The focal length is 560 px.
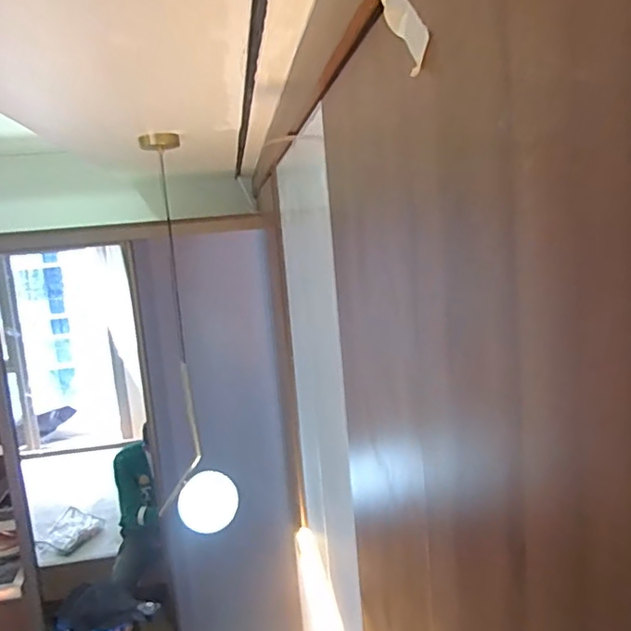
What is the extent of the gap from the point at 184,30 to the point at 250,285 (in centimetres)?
117.9

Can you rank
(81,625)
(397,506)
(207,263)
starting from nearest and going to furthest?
(397,506)
(81,625)
(207,263)

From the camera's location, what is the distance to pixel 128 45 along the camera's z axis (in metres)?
1.604

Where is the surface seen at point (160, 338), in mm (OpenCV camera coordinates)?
(-696, 102, 2527)

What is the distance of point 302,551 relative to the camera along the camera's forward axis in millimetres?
1655

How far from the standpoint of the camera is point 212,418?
263.5cm

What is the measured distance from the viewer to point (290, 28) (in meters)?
0.738

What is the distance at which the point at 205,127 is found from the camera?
6.271 ft

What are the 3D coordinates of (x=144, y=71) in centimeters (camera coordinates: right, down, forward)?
(-52.0, -73.9, 170.2)

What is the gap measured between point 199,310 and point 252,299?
0.246 metres

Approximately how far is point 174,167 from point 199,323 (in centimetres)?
74.4

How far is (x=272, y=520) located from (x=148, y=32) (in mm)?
2092

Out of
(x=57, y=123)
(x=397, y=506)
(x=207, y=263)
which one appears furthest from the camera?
(x=207, y=263)

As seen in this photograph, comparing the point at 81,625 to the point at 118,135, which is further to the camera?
the point at 118,135

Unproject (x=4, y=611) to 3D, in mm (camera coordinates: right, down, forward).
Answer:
(-1198, 1138, 2158)

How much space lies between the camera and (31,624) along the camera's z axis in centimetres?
226.7

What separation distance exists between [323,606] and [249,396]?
1185 millimetres

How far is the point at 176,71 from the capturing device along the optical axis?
5.714 ft

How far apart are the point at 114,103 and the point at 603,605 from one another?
178.5 centimetres

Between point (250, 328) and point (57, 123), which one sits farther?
point (250, 328)

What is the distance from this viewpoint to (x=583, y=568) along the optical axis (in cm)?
65.8

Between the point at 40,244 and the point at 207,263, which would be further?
the point at 207,263

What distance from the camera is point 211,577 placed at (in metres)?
2.549
